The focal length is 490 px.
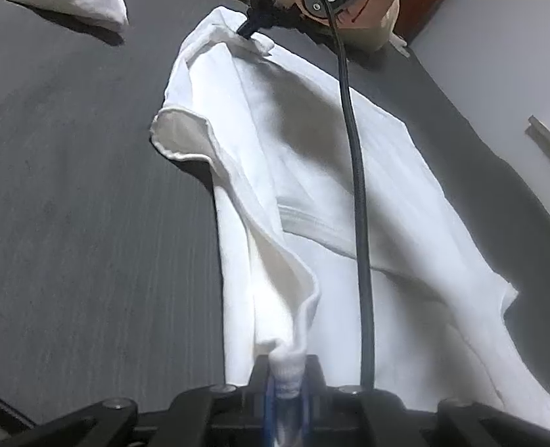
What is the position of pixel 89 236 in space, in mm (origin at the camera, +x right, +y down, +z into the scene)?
(-70, 4, 175)

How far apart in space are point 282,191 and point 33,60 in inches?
6.54

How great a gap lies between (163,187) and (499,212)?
0.601m

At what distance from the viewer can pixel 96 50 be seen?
11.29 inches

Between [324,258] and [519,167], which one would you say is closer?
[324,258]

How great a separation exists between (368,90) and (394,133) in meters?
0.158

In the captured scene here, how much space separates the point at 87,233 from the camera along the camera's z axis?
17.6cm

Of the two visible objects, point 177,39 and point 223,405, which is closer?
point 223,405

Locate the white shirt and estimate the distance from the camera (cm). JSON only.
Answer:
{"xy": [334, 191], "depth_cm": 34.2}

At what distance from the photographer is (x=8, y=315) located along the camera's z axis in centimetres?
13.1

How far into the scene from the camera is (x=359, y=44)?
87.7cm

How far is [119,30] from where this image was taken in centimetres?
31.7

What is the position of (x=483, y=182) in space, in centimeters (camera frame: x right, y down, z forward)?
(34.7, -7.1, 76.2)

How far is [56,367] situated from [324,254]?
173 millimetres

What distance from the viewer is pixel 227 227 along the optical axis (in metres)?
0.226

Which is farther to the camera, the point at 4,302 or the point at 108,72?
the point at 108,72

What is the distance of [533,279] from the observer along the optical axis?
551 mm

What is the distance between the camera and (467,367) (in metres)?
0.279
